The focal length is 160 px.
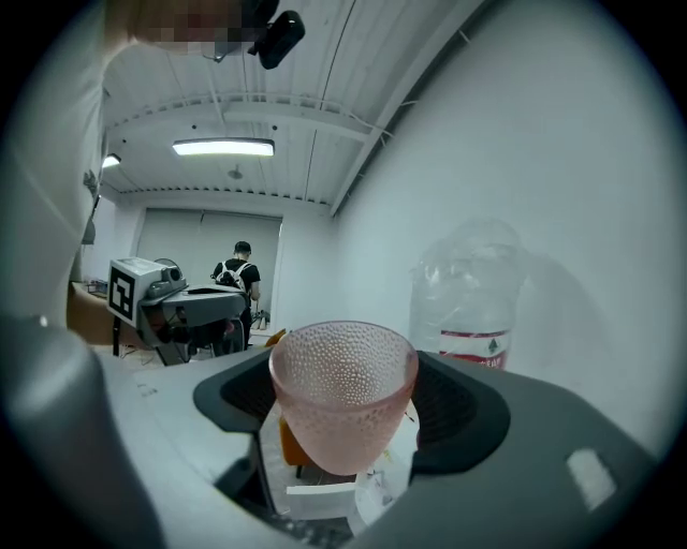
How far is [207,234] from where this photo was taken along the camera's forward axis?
102.96 inches

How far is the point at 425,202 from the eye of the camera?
0.872 m

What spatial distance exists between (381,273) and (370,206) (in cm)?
81.0

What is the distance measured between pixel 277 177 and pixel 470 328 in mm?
2910

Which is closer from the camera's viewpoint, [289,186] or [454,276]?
[454,276]

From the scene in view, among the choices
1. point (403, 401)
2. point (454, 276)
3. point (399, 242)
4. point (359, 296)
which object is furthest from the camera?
point (359, 296)

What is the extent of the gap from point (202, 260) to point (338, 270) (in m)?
2.669

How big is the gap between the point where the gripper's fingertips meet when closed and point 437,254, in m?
0.325

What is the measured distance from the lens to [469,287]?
0.282 meters

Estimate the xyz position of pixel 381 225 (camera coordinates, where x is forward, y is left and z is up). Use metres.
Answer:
(1.401, -0.316, 0.410)

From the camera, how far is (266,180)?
7.650 feet

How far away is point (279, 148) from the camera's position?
167.0 cm

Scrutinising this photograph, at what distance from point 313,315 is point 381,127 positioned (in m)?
2.799

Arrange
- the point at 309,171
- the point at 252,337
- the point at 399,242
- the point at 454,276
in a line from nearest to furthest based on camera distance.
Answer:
1. the point at 454,276
2. the point at 399,242
3. the point at 309,171
4. the point at 252,337

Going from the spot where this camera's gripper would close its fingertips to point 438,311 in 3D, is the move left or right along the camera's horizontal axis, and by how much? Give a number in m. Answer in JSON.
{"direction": "right", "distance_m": 0.202}

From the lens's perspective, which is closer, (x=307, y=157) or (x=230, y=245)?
(x=307, y=157)

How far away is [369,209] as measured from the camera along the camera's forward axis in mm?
1693

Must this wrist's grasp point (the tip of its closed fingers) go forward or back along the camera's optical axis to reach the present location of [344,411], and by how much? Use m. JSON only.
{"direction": "back", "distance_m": 0.048}

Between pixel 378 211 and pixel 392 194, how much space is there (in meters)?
0.254

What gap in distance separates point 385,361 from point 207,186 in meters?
3.799

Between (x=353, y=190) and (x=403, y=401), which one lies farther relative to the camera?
(x=353, y=190)

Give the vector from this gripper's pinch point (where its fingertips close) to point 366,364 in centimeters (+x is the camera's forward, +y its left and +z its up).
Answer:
(-0.8, -2.0, -0.8)

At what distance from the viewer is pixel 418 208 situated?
936mm

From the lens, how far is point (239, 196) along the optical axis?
264.2cm

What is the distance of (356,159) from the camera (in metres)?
1.636

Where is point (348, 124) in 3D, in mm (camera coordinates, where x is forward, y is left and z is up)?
(1241, -20, 1406)

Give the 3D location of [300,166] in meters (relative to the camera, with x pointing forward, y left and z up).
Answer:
(2.043, 0.660, 1.503)
